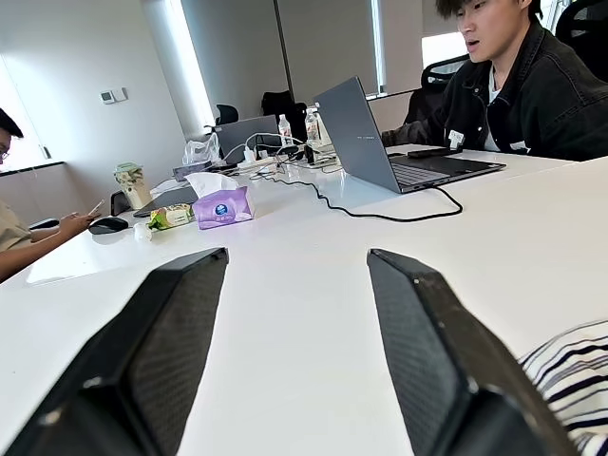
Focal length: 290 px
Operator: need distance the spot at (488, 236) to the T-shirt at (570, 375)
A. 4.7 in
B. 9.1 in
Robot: B.
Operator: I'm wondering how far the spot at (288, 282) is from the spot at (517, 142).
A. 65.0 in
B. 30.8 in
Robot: B.
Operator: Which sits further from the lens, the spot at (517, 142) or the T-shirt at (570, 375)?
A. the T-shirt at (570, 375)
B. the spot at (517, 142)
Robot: B.
